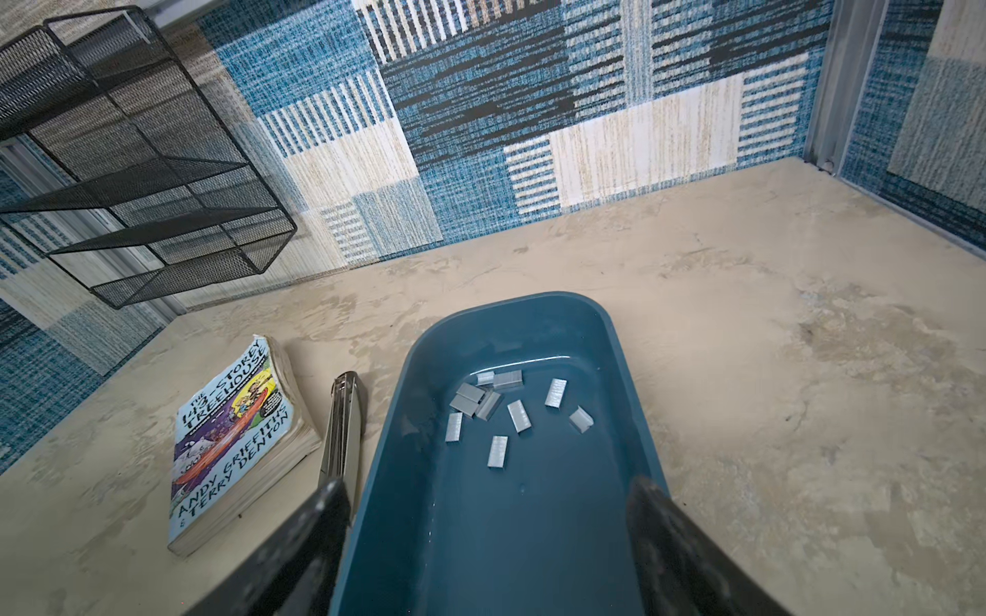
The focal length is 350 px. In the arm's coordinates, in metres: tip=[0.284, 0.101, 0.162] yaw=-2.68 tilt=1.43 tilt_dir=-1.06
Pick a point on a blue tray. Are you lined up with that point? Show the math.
Blue tray: at (402, 395)
Spot straight below the gripper: below the picture
Offset right in the picture ≈ -0.091 m
Offset up in the picture ≈ 0.130 m
Picture right, in the arm's axes = (cos(yaw), sin(yaw)) = (cos(-2.68), sin(-2.68)) = (-0.895, -0.445)
Picture up, in the arm's axes = (-sin(yaw), cos(yaw)) = (0.445, -0.895)
Move = offset right × picture right + offset up × picture up = -0.091 × (-0.895, -0.445) + 0.130 × (0.445, -0.895) = (0.139, -0.076) m
Goal = tip + move = (0.284, 0.101) + (0.139, -0.076) = (0.423, 0.025) m
Length of the move = √(0.139² + (-0.076)²) = 0.158 m
Lined up (within 0.02 m)? 0.158 ≥ 0.02, so no
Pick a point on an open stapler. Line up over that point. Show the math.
Open stapler: at (342, 432)
Spot straight below the gripper: below the picture
Offset right in the picture ≈ -0.169 m
Offset up in the picture ≈ 0.142 m
Picture right, in the arm's axes = (cos(yaw), sin(yaw)) = (cos(-2.68), sin(-2.68)) = (-0.895, -0.445)
Picture up, in the arm's axes = (-sin(yaw), cos(yaw)) = (0.445, -0.895)
Move = offset right × picture right + offset up × picture up = -0.169 × (-0.895, -0.445) + 0.142 × (0.445, -0.895) = (0.214, -0.052) m
Goal = tip + move = (0.284, 0.101) + (0.214, -0.052) = (0.498, 0.049) m
Length of the move = √(0.214² + (-0.052)²) = 0.220 m
Already lined up (within 0.02 m)? 0.220 ≥ 0.02, so no
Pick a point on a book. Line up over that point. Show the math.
Book: at (234, 427)
Spot straight below the gripper: below the picture
Offset right in the picture ≈ -0.307 m
Offset up in the picture ≈ 0.176 m
Picture right, in the arm's axes = (cos(yaw), sin(yaw)) = (cos(-2.68), sin(-2.68)) = (-0.895, -0.445)
Picture up, in the arm's axes = (-sin(yaw), cos(yaw)) = (0.445, -0.895)
Move = offset right × picture right + offset up × picture up = -0.307 × (-0.895, -0.445) + 0.176 × (0.445, -0.895) = (0.353, -0.021) m
Goal = tip + move = (0.284, 0.101) + (0.353, -0.021) = (0.637, 0.080) m
Length of the move = √(0.353² + (-0.021)²) = 0.354 m
Already lined up (within 0.02 m)? 0.354 ≥ 0.02, so no
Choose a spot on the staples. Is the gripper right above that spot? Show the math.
Staples: at (519, 417)
Spot straight below the gripper: below the picture
Offset right in the picture ≈ -0.013 m
Offset up in the picture ≈ 0.133 m
Picture right, in the arm's axes = (cos(yaw), sin(yaw)) = (cos(-2.68), sin(-2.68)) = (-0.895, -0.445)
Picture up, in the arm's axes = (-sin(yaw), cos(yaw)) = (0.445, -0.895)
Move = offset right × picture right + offset up × picture up = -0.013 × (-0.895, -0.445) + 0.133 × (0.445, -0.895) = (0.071, -0.113) m
Goal = tip + move = (0.284, 0.101) + (0.071, -0.113) = (0.355, -0.012) m
Length of the move = √(0.071² + (-0.113)²) = 0.133 m
Lined up (within 0.02 m)? 0.133 ≥ 0.02, so no
